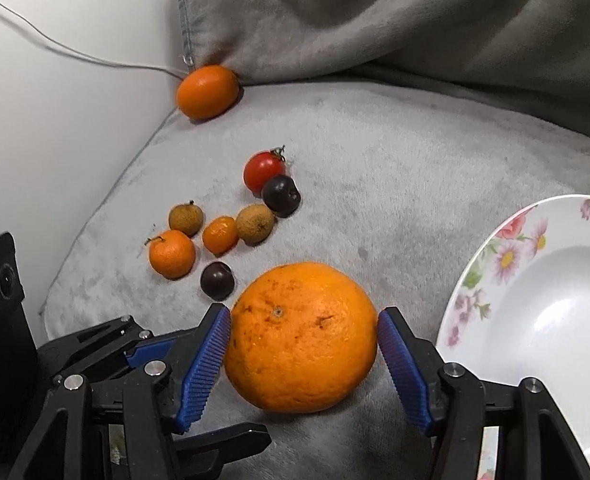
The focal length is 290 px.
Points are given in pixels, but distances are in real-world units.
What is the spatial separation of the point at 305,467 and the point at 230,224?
6.51 inches

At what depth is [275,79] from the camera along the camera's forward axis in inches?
11.77

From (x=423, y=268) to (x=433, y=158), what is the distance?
0.08 m

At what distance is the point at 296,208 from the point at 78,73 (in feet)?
1.10

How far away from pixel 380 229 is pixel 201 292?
13.0 cm

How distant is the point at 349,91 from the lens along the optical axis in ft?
0.82

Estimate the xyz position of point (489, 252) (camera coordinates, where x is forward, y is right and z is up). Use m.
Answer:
(0.115, 0.090, -0.006)

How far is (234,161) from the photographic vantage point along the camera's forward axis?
0.858 ft

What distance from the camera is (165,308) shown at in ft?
0.67

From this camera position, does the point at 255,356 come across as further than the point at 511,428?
Yes

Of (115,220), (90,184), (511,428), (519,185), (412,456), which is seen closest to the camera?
(511,428)

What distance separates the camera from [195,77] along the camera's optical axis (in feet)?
0.95

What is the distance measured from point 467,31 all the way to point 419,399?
237 mm

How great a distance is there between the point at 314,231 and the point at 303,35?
208 millimetres

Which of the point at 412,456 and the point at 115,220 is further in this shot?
the point at 115,220

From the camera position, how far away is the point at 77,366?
116 mm

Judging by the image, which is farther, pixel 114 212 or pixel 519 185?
pixel 114 212

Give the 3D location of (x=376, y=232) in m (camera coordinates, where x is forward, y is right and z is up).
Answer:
(0.175, 0.050, 0.004)

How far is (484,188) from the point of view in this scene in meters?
0.16

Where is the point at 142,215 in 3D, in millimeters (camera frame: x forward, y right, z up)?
(275, -158, 25)

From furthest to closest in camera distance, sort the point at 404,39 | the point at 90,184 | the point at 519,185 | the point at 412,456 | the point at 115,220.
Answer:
the point at 90,184, the point at 115,220, the point at 404,39, the point at 519,185, the point at 412,456

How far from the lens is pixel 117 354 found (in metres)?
0.13

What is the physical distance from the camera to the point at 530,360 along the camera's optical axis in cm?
10.1
